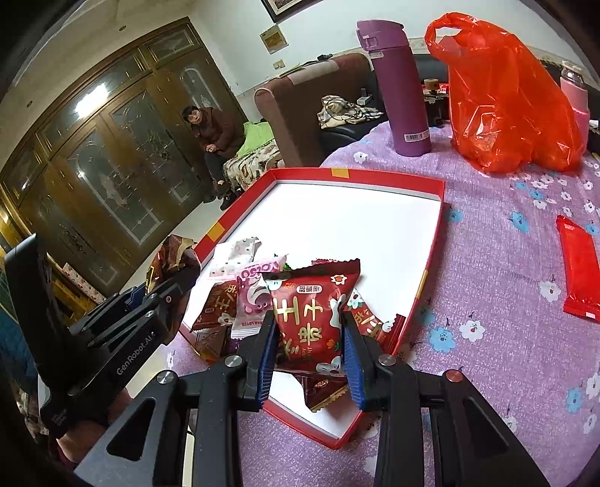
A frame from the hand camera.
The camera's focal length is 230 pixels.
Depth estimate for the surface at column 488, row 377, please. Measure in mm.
About 107 mm
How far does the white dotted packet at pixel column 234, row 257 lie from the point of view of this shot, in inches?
About 10.3 in
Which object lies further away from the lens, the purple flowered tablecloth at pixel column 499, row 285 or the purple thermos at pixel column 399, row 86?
The purple thermos
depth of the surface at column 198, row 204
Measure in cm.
About 276.2 cm
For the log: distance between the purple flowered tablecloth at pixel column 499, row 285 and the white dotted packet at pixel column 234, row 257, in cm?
About 27.4 cm
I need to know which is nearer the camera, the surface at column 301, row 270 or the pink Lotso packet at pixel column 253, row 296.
The surface at column 301, row 270
